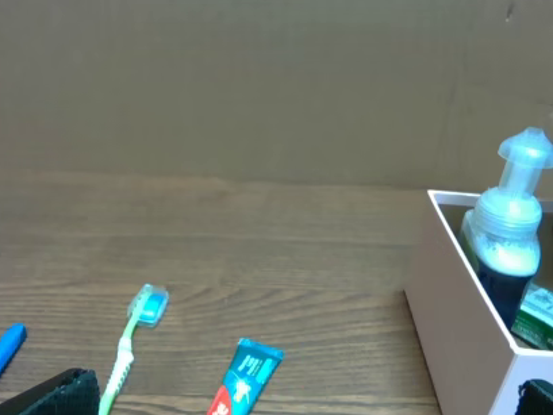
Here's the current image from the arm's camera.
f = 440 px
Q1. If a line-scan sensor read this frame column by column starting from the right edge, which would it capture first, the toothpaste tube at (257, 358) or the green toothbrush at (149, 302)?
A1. the toothpaste tube

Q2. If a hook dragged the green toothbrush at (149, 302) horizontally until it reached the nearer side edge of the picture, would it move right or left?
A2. left

